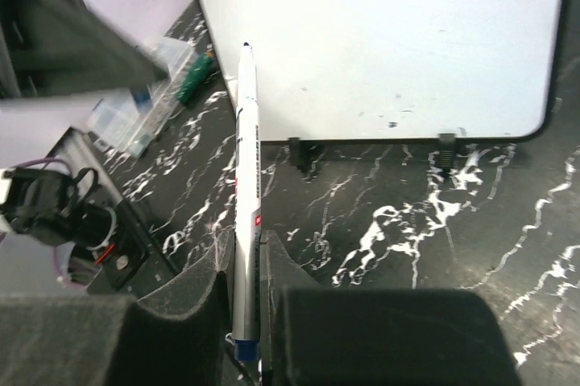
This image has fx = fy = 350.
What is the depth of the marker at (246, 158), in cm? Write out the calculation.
Physical size ≈ 12.8 cm
Endpoints: (245, 361), (248, 43)
Size in the image = sqrt((248 - 245)^2 + (361 - 43)^2) = 318 px
Depth = focal length * physical size / size in the image = 350 * 12.8 / 318 = 14.1 cm
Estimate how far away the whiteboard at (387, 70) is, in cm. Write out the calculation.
Physical size ≈ 29.1 cm
Endpoints: (222, 70), (551, 70)
Size in the image = 551 - 222 = 329 px
Depth = focal length * physical size / size in the image = 350 * 29.1 / 329 = 31.0 cm
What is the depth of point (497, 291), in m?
0.27
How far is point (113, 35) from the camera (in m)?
0.21
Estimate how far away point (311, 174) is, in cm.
39.3
